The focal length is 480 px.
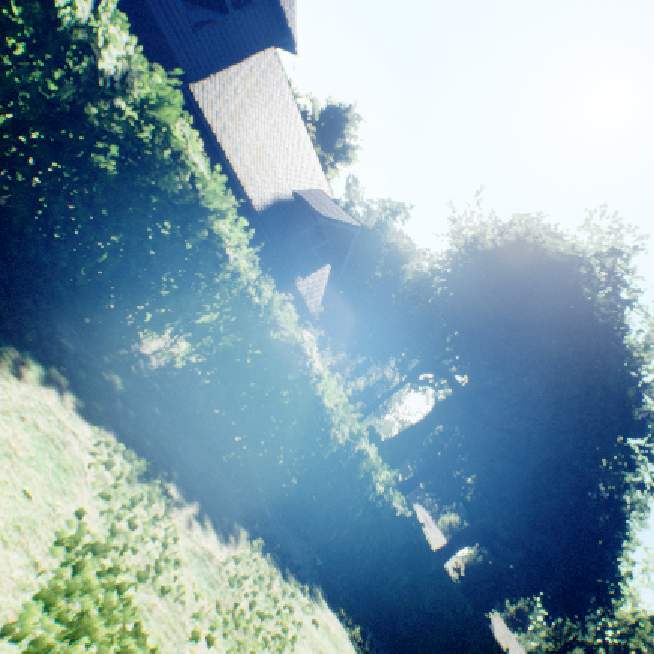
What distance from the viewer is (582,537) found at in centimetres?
4314

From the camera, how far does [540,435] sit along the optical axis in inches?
1819

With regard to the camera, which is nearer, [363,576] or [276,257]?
[363,576]

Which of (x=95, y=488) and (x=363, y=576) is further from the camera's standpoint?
(x=363, y=576)

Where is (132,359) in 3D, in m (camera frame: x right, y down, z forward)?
(-2.78, 0.41, 7.46)

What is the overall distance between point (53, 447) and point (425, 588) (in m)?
13.5

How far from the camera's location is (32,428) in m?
4.06

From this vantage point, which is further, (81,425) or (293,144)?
(293,144)

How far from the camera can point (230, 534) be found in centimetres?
698

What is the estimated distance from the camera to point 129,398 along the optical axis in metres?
6.42

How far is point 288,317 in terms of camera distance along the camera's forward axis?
7.73 meters

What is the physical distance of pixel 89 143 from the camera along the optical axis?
498 centimetres

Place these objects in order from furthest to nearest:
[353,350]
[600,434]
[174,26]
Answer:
[353,350] > [600,434] > [174,26]

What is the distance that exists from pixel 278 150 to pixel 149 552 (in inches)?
648

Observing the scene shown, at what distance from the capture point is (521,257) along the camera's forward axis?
36243mm

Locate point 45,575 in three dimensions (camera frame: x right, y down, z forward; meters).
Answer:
(-1.70, 1.50, 3.36)

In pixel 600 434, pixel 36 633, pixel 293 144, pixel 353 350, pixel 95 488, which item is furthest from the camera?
pixel 353 350

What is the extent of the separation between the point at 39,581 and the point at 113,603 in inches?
25.8

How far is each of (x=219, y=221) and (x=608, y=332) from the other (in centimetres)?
3986

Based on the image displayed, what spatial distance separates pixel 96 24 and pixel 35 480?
4557 mm

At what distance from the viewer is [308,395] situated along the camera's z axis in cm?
864

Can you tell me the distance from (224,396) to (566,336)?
1194 inches

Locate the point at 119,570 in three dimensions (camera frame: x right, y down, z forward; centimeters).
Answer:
(-154, 181, 406)
